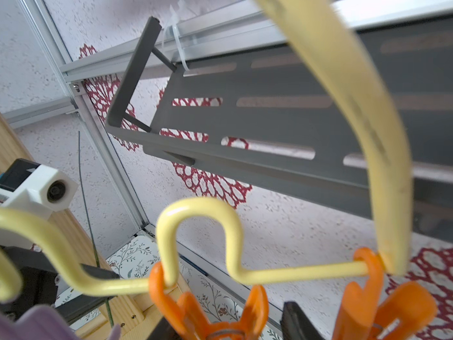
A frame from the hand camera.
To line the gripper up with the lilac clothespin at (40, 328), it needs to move 3.0 in to the left.
